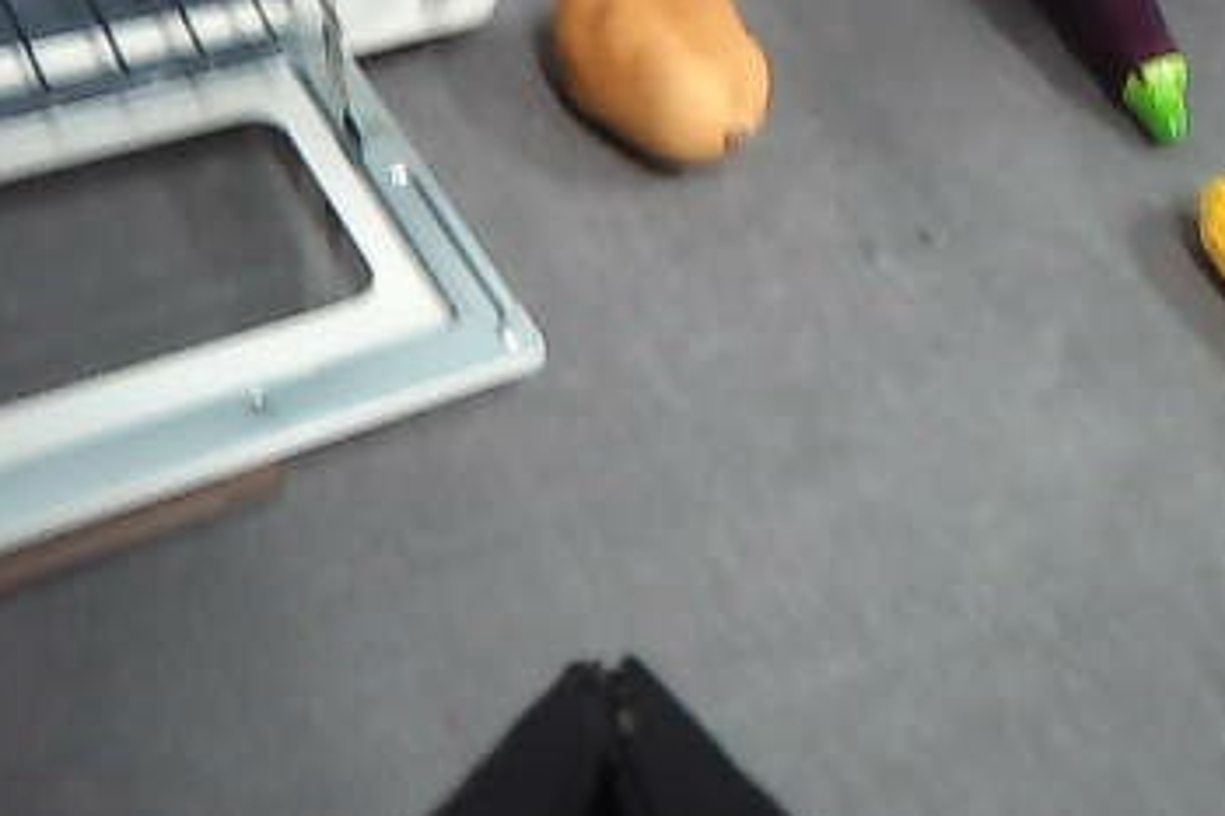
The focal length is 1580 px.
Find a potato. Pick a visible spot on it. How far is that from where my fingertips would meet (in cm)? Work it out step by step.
Where the fingertips would meet: at (616, 772), depth ≈ 12.3 cm
Potato: at (659, 57), depth ≈ 54.9 cm
Ahead = object depth − fingertip depth = 54.9 − 12.3 = 42.6 cm
Right of the fingertips ≈ 1.8 cm
Down from the fingertips ≈ -14.5 cm
Total distance = √(ahead² + right² + down²) = √(42.6² + 1.8² + (-14.5)²) = 45.0 cm
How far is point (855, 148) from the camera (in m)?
0.608
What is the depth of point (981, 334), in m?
0.562
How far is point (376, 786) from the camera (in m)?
0.434
